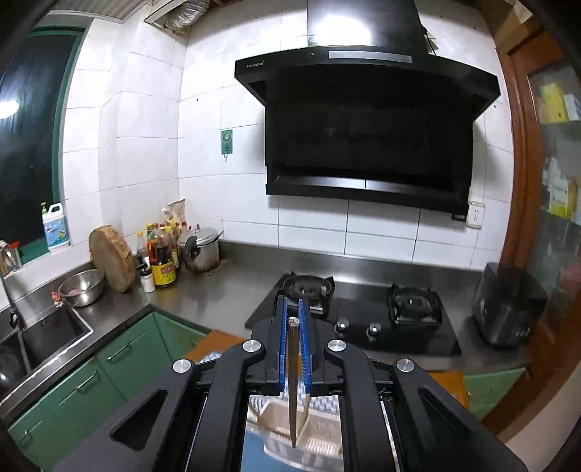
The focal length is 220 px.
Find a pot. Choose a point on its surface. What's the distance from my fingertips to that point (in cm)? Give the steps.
Where the fingertips would meet: at (291, 308), depth ≈ 12.9 cm
Pot: at (200, 251), depth ≈ 102.2 cm
Ahead = object depth − fingertip depth = 102.2 − 12.9 = 89.3 cm
Right of the fingertips ≈ -43.1 cm
Down from the fingertips ≈ -1.6 cm
Total distance = √(ahead² + right² + down²) = √(89.3² + (-43.1)² + (-1.6)²) = 99.2 cm
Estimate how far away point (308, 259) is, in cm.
105.9
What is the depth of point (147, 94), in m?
0.795
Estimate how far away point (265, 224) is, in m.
1.104
